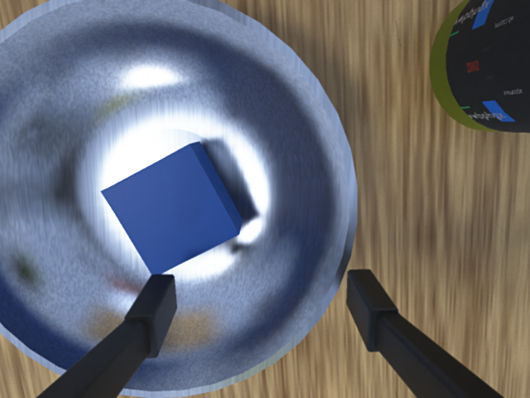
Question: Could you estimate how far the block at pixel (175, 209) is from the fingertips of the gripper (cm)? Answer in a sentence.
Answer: The block at pixel (175, 209) lies roughly 5 cm from the fingertips.

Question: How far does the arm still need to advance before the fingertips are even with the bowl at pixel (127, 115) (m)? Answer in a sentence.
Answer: Along where the gripper points, the separation between its tips and the bowl at pixel (127, 115) is 0.04 m.

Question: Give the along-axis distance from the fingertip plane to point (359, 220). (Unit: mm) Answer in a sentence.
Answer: Ignoring sideways offset, point (359, 220) is ahead of the fingertips along the approach axis by 44 mm.

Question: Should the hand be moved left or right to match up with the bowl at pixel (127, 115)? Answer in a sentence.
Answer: The lateral correction needed for the bowl at pixel (127, 115) is to the left.

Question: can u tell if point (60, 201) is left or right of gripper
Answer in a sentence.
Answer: To bring the tool in line with point (60, 201), nudge it left.

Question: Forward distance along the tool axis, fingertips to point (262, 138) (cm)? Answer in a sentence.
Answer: Along the tool axis, point (262, 138) sits beyond the tool tip by 4 cm.

